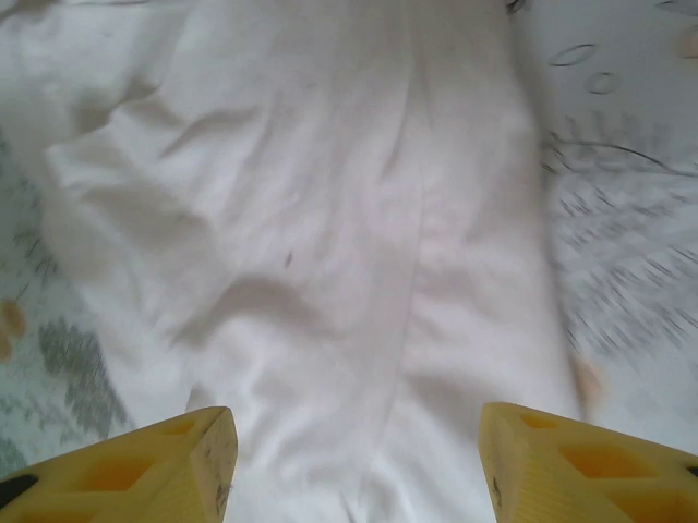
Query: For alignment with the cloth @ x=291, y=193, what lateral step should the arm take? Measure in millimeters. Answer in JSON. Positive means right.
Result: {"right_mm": -25}
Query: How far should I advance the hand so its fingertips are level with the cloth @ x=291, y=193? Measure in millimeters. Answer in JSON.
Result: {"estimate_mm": 98}
